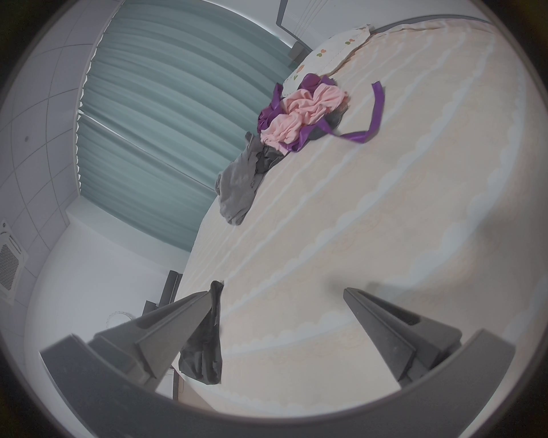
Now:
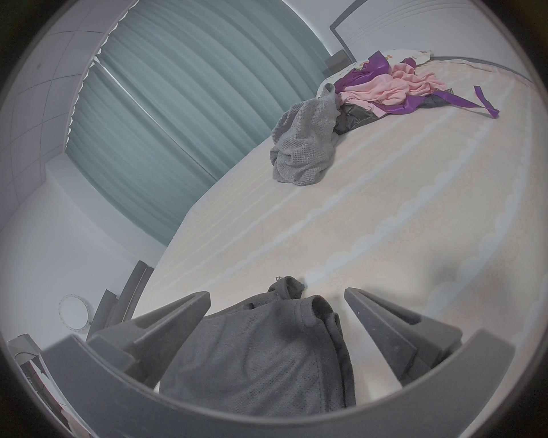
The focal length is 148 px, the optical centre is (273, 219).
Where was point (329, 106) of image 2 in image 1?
[240, 165]
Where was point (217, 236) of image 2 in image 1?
[209, 253]
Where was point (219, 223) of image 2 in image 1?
[210, 243]
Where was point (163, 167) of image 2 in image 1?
[171, 189]
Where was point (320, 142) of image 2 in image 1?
[237, 198]
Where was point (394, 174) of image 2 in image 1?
[258, 227]
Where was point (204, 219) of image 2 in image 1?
[206, 236]
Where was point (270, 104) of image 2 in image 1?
[246, 113]
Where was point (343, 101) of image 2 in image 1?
[262, 142]
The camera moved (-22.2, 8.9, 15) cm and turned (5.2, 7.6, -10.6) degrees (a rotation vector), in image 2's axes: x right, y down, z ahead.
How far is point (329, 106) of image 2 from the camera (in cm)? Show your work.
Match in image 1: (240, 165)
Lens distortion: too large to triangulate
Depth by eye ≈ 23.4 cm
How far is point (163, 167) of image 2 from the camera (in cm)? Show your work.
Match in image 1: (171, 189)
Lens distortion: too large to triangulate
Depth by eye ≈ 138.8 cm
